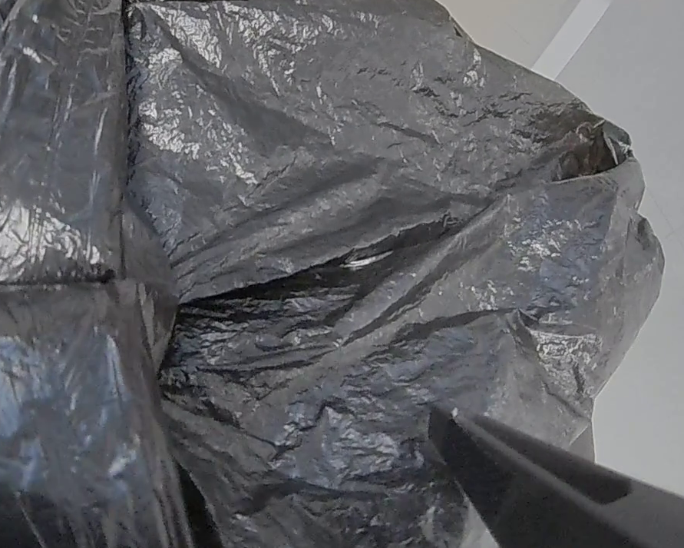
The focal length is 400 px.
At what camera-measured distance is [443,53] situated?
0.185 meters

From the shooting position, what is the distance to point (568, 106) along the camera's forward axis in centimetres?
22.0

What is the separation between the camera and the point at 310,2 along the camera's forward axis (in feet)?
0.509

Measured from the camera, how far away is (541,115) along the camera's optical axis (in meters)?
0.210

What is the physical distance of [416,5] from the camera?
0.187m

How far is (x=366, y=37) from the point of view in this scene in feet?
0.543

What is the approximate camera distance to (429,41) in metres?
0.182

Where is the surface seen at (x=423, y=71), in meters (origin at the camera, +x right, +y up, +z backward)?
(0.043, 0.094, -0.179)

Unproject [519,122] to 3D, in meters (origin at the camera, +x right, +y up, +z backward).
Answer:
(0.098, 0.076, -0.202)

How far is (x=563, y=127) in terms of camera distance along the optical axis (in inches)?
8.59

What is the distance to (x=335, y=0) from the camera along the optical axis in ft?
0.534
